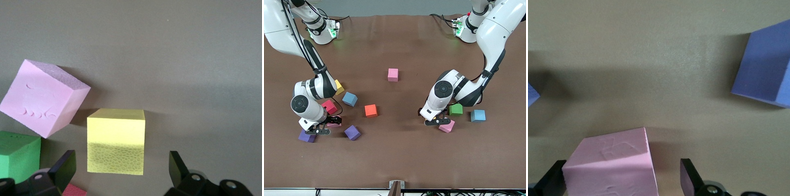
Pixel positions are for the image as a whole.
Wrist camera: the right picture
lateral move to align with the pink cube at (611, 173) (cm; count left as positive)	0.6
